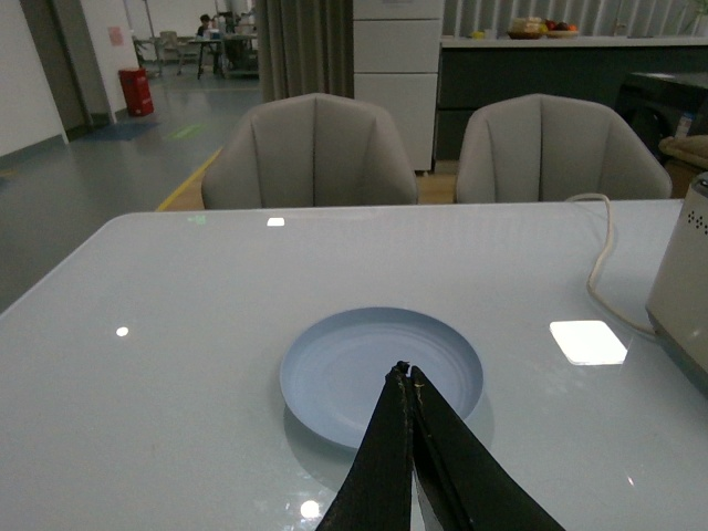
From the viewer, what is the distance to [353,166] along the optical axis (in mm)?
1000

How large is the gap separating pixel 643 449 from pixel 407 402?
15.84 inches

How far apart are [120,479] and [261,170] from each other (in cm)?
78.0

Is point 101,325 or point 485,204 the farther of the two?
point 485,204

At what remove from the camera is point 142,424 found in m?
0.41

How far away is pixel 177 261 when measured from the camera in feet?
2.27

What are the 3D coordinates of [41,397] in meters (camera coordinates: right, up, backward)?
(-0.318, -0.128, -0.444)

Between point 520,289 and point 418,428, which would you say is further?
point 520,289

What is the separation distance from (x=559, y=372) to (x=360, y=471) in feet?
1.48

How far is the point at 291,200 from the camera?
103.9 cm

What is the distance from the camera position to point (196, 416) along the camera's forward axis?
414 mm

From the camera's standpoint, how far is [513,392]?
0.43 m

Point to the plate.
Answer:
[382, 374]

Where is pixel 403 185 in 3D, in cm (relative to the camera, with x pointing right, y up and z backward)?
(10.4, 18.3, -93.6)

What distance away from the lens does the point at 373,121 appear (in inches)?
39.14

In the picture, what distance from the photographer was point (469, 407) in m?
0.40

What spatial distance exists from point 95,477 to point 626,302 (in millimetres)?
615

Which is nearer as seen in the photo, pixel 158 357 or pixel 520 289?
pixel 158 357
